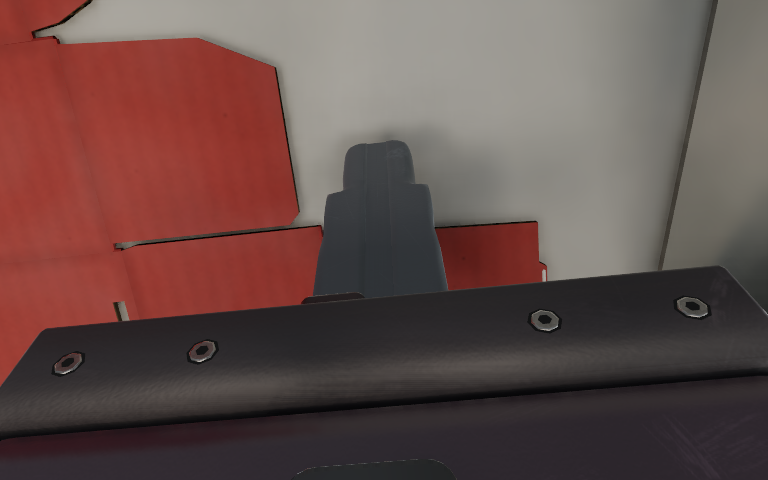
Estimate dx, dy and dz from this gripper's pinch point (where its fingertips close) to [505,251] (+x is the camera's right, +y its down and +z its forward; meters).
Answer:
(0.048, 0.028, 0.027)

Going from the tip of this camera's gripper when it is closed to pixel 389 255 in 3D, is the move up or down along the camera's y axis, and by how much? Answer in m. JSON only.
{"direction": "down", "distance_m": 0.027}

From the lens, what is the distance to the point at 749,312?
0.224 ft

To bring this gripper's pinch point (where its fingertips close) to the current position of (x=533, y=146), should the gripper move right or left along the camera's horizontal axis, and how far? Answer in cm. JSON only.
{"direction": "right", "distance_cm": 5.6}

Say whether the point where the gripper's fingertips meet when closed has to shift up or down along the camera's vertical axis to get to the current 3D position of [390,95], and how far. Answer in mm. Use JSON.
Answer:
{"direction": "up", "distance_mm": 29}

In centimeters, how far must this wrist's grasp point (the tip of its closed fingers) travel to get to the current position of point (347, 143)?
2.6

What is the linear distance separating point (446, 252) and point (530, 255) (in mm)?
32

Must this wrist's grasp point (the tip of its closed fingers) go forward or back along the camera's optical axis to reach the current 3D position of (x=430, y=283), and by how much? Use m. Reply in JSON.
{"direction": "back", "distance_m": 0.063}

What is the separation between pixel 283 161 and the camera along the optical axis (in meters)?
0.181

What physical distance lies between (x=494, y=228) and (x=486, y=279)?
0.021 metres

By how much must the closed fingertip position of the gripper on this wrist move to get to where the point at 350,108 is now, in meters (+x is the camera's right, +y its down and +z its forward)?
(-0.011, -0.024, 0.016)

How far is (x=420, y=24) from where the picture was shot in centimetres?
17.0

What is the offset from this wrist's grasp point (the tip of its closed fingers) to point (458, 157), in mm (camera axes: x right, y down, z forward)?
(29, -7, 20)

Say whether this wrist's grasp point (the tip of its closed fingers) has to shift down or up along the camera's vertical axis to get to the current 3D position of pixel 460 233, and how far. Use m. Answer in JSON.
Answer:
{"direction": "down", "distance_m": 0.021}

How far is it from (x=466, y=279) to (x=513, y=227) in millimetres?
27

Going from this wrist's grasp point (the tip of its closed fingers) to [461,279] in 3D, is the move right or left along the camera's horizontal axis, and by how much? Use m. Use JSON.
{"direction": "right", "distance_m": 0.031}

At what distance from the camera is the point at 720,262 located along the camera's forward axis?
7.43 inches

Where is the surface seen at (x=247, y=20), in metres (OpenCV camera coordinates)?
(-0.047, -0.076, 0.171)

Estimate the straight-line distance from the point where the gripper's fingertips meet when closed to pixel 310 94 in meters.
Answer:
0.041

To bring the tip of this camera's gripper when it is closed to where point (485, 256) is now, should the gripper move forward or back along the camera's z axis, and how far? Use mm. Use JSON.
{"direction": "forward", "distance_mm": 28}
